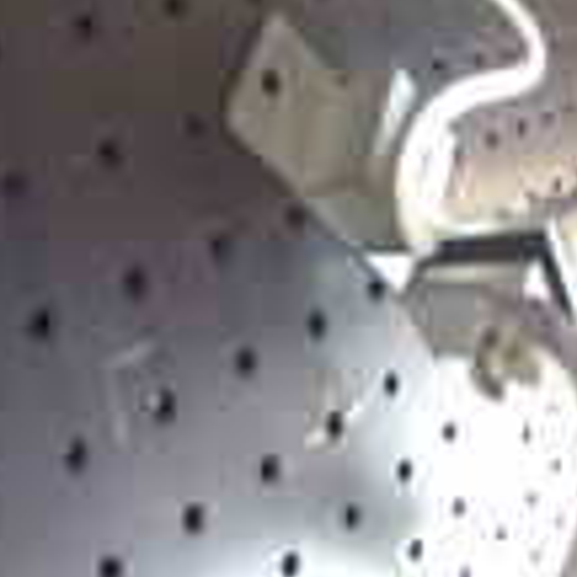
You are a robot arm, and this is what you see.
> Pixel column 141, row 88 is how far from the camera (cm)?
13.2 centimetres.
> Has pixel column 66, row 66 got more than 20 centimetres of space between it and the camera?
No.
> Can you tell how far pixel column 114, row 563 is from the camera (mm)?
134 millimetres.
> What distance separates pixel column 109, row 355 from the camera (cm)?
12.9 centimetres.
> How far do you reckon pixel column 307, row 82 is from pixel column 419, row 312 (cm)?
5.8 centimetres.
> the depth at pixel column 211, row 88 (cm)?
14.3 centimetres.
